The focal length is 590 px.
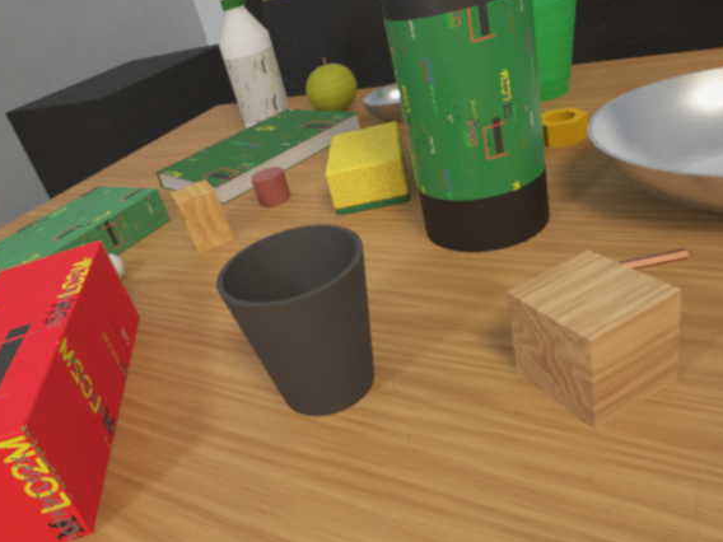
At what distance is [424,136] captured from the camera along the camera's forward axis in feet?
1.25

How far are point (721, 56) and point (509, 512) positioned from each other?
587mm

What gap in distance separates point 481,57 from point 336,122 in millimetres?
354

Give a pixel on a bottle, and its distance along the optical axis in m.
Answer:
(251,64), 0.746 m

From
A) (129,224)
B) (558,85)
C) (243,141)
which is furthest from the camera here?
(243,141)

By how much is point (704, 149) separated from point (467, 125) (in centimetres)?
20.6

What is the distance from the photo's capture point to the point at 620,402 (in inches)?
10.41

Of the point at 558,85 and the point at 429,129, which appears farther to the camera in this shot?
the point at 558,85

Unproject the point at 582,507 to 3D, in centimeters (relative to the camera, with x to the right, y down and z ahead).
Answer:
(8.4, 9.0, 23.4)

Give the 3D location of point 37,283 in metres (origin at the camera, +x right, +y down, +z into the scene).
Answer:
(-0.204, 0.008, 0.361)

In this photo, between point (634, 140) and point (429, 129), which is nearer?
point (429, 129)

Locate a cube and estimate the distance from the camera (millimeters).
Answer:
[596,335], 241 millimeters

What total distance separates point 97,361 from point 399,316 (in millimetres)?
179

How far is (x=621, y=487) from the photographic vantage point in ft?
0.78

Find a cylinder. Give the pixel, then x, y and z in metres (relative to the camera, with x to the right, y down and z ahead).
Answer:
(271, 187), at (-0.085, -0.078, 0.551)

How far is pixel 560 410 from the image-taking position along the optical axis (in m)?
0.28

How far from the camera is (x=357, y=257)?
0.28 metres

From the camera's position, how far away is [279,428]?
0.999 feet

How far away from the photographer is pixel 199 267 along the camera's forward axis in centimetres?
48.5

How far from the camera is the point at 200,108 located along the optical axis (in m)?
1.92
